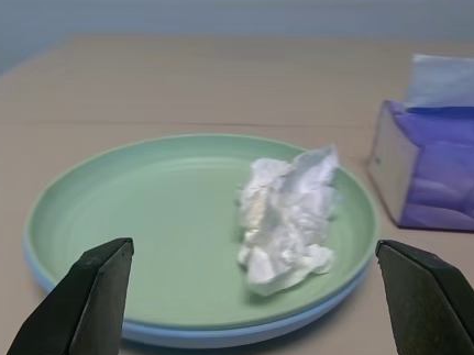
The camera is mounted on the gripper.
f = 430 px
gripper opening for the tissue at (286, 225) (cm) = 5
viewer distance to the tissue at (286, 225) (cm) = 20
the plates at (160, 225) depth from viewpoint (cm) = 26
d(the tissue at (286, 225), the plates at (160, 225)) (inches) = 3
